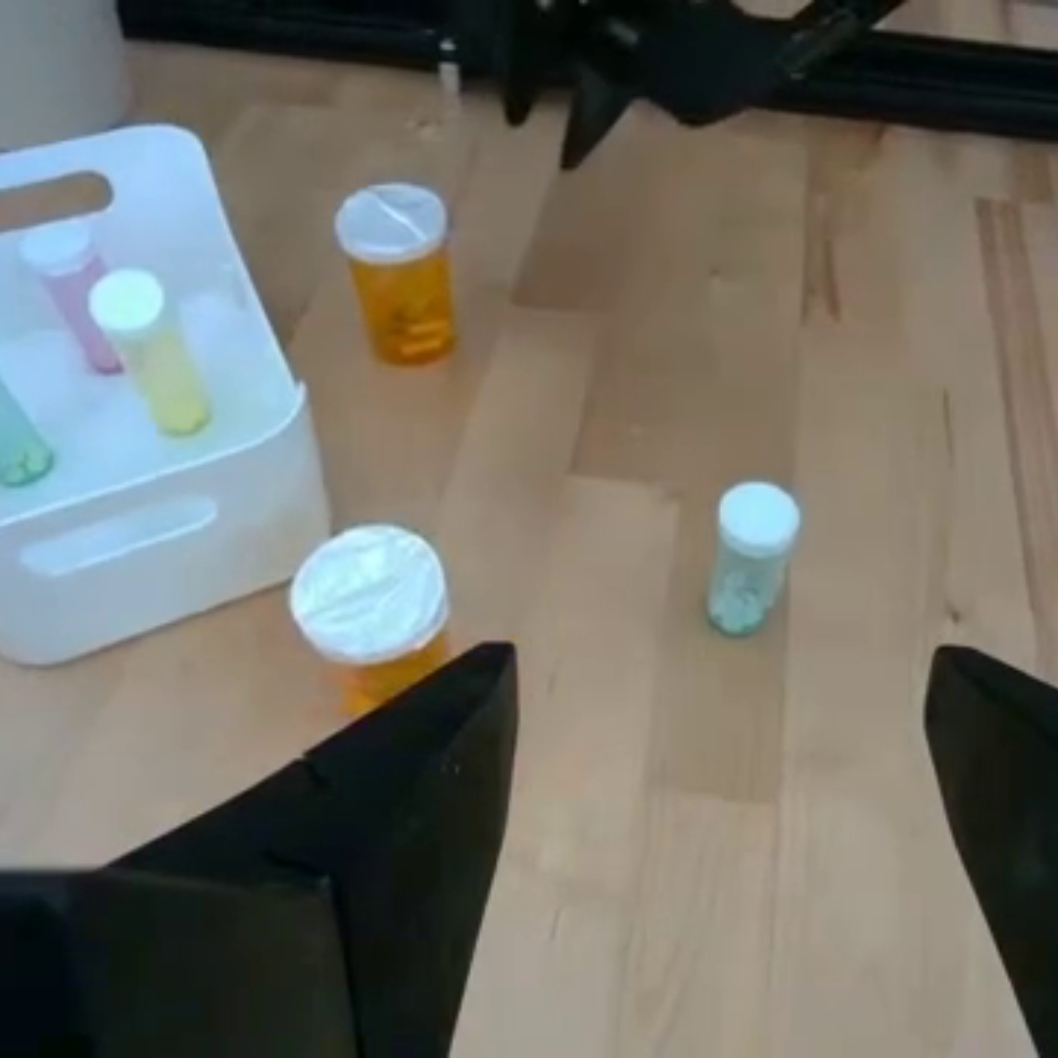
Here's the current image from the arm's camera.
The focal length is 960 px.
The orange bottle near (395, 216) is approximately 1.5 in in width.
The longest measurement of the orange bottle near (395, 216) is around 3.0 in.
To grasp the white cap near (368, 598), the gripper must open about 1.8 in.
Measured from the camera, the orange bottle near (395, 216) is 15.4 in away.
